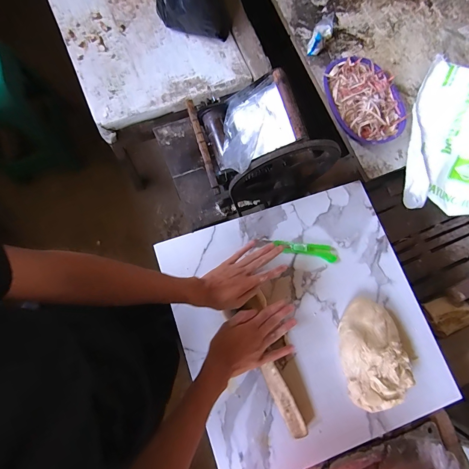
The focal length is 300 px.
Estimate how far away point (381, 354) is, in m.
0.564
